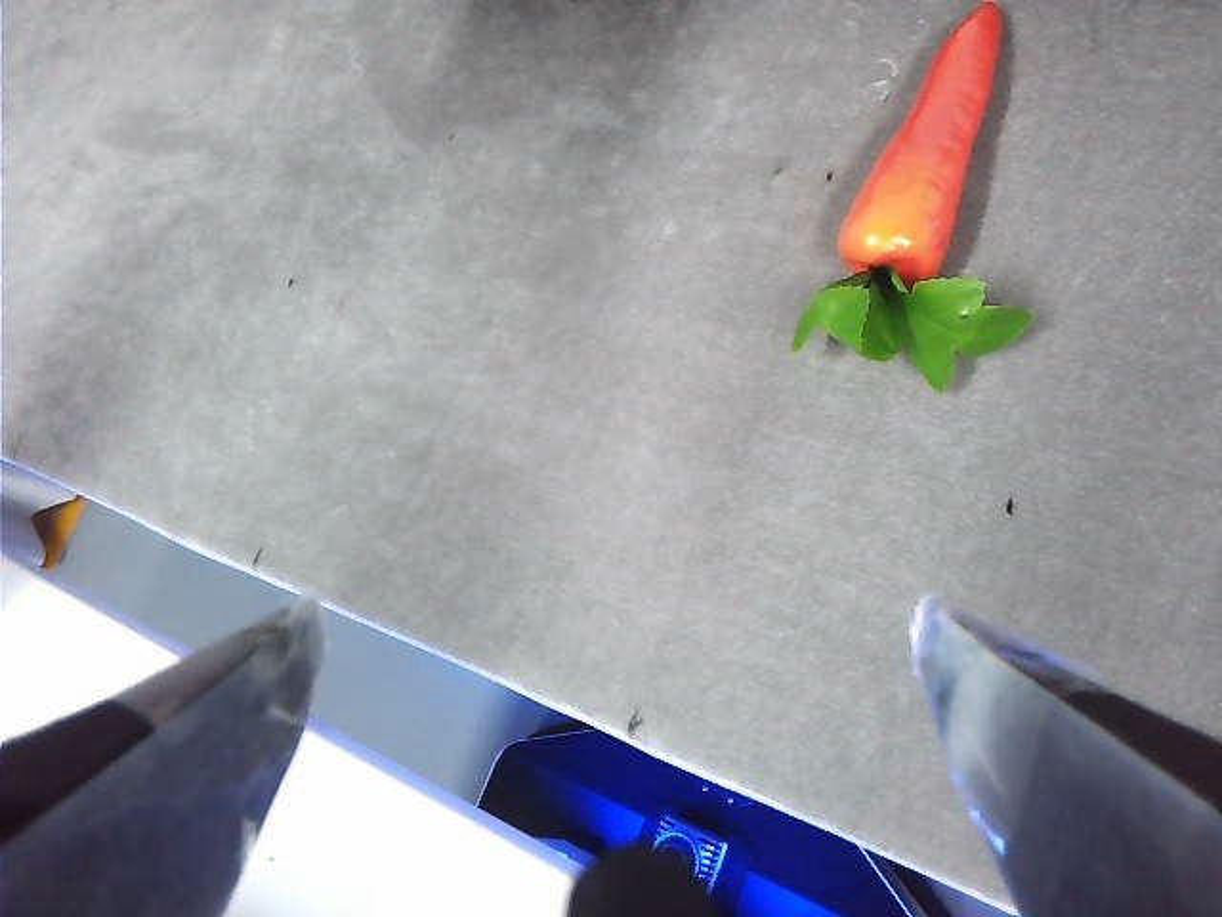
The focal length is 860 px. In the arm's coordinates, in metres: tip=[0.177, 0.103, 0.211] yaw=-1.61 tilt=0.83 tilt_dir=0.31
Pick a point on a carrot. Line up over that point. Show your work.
Carrot: at (898, 228)
Where the gripper would land: (816, 737)
Gap right in the picture ~ 0.050 m
Gap up in the picture ~ 0.179 m
Picture right, in the arm's axes = (cos(yaw), sin(yaw)) = (cos(-1.61), sin(-1.61)) = (-0.039, -0.999)
Picture up, in the arm's axes = (-sin(yaw), cos(yaw)) = (0.999, -0.039)
Move = gap right * picture right + gap up * picture up = 0.050 * (-0.039, -0.999) + 0.179 * (0.999, -0.039) = (0.177, -0.057) m
Goal = tip + move = (0.177, 0.103) + (0.177, -0.057) = (0.354, 0.046) m
Distance to move = sqrt(0.177**2 + (-0.057)**2) = 0.186 m
Lined up already (within 0.02 m)? 0.186 >= 0.02, so no
